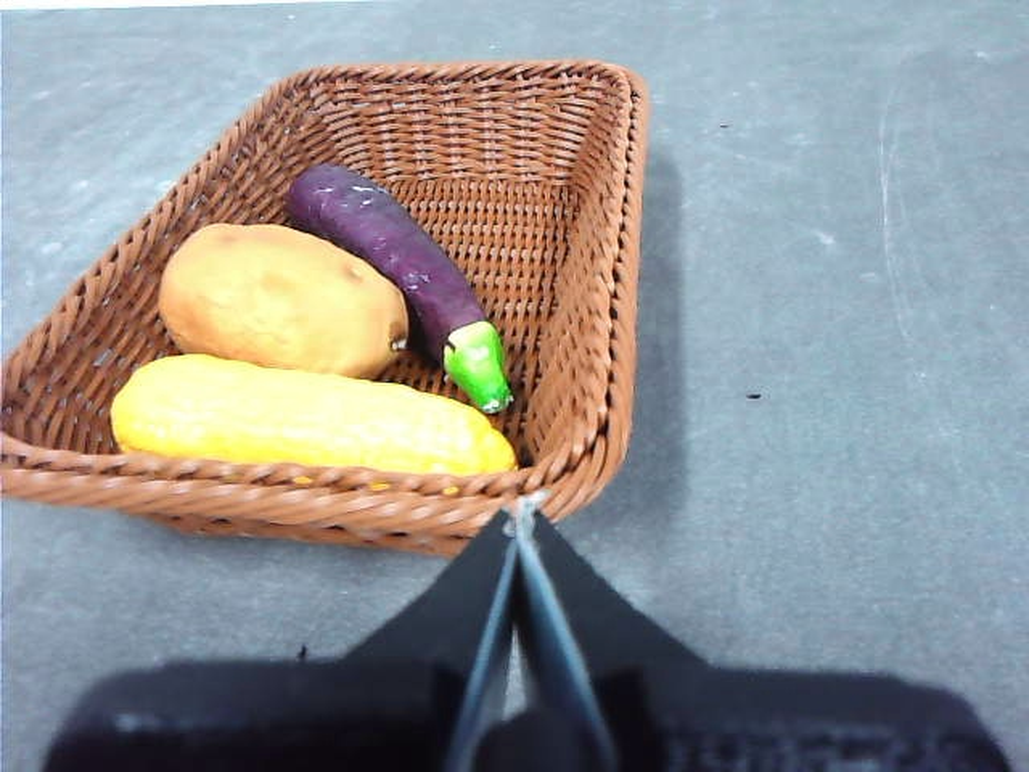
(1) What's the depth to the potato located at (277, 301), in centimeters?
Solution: About 24 cm.
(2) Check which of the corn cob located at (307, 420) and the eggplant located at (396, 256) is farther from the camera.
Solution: The eggplant.
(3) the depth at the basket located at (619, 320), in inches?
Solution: About 9 in.
